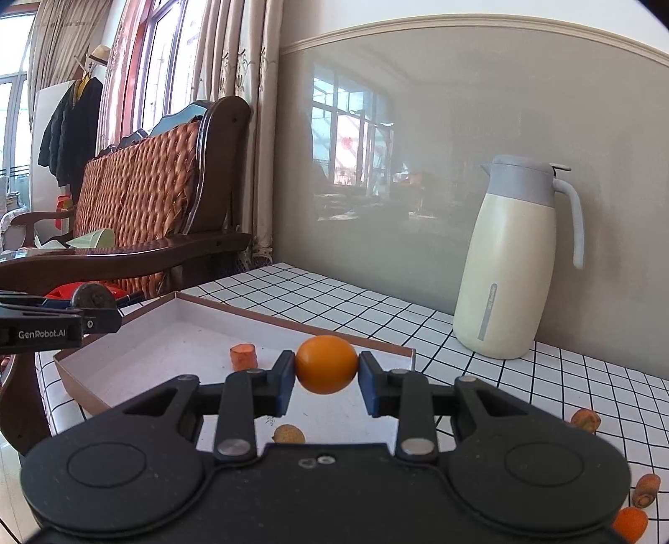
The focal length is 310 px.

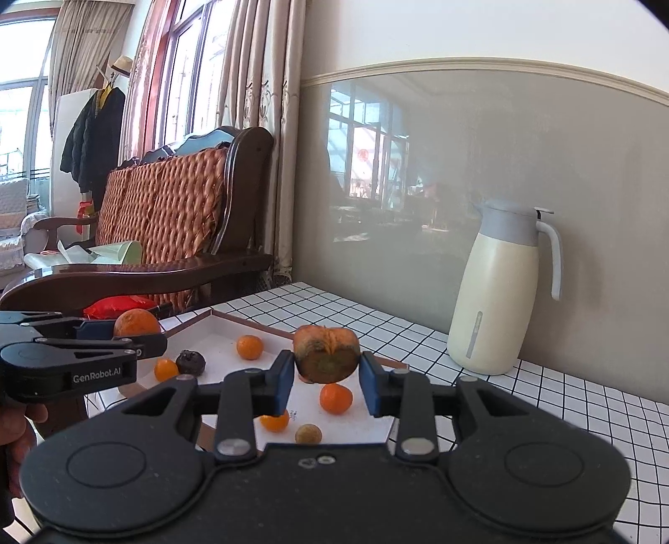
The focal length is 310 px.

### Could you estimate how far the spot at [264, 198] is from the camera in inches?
That's 32.0 inches.

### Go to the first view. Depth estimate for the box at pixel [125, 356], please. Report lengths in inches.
Approximately 12.5 inches.

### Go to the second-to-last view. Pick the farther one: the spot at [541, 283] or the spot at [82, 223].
I'd go with the spot at [82, 223].

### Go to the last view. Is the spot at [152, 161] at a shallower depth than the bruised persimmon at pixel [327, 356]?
No.

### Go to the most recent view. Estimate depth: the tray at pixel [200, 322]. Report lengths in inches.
18.8 inches.

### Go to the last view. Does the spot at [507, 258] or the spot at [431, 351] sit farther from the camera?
The spot at [431, 351] is deeper.

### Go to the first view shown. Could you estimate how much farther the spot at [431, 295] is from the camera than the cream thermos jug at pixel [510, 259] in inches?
The gap is 8.6 inches.

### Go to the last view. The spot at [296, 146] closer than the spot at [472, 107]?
No.

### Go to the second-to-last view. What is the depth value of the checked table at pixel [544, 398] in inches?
Close to 11.6 inches.

